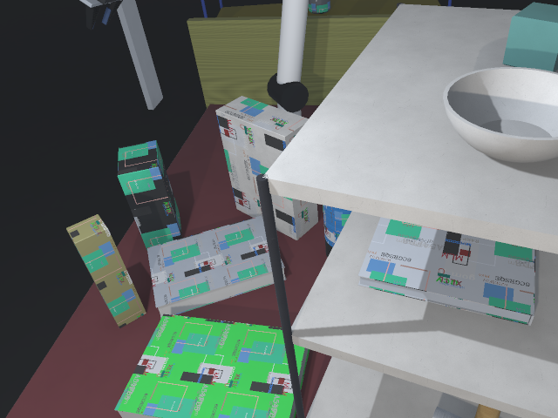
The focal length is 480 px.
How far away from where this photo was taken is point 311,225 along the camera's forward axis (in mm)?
876

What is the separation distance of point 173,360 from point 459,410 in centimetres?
37.5

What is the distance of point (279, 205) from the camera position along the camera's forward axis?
32.79 inches

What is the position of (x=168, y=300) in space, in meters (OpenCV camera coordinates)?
(-0.168, 0.140, 0.745)

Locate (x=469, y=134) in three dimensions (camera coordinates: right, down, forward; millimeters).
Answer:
(126, -49, 311)

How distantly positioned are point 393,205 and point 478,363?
205mm

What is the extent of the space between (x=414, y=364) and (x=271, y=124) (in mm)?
448

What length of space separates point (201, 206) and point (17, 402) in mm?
444

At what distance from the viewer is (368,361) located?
1.427 ft

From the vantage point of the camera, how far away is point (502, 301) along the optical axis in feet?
1.461

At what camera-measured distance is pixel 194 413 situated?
1.946ft

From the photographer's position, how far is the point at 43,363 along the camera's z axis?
71.9cm

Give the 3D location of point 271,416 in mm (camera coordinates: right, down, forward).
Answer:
(-9, 250, 577)

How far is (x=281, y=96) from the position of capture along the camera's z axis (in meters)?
1.020

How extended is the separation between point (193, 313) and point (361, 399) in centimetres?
29.5

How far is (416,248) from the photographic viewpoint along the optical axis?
0.511m

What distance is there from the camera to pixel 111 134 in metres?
2.730
